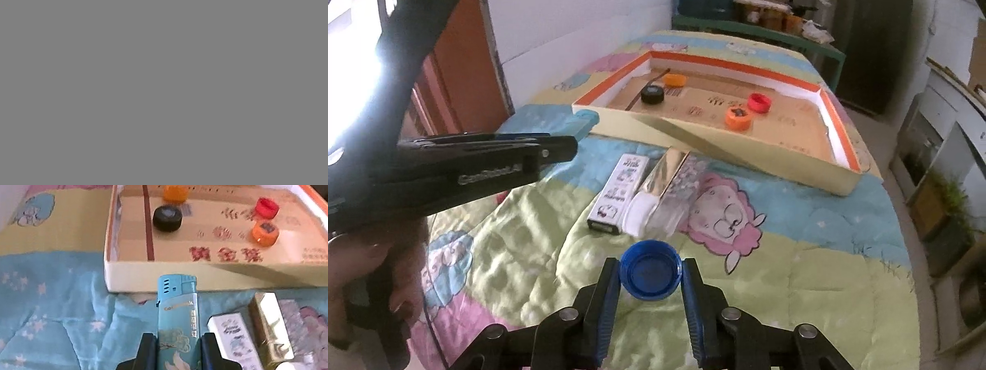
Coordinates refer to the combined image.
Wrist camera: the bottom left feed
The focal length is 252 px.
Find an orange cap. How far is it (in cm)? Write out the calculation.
Position in the image: (176, 193)
Edges: (162, 192), (188, 195)
Size in the image = sqrt((188 - 162)^2 + (195 - 192)^2) = 26 px
Actual size ≈ 3.0 cm
Depth = focal length * actual size / size in the image = 252 * 3.0 / 26 = 29.1 cm
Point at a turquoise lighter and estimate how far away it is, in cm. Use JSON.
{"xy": [179, 350], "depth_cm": 11.7}
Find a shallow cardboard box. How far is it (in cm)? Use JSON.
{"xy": [224, 278], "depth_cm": 19.9}
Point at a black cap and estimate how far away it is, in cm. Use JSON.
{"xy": [167, 219], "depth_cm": 24.6}
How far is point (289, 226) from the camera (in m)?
0.30
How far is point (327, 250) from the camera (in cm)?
28.5
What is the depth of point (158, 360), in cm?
11.5
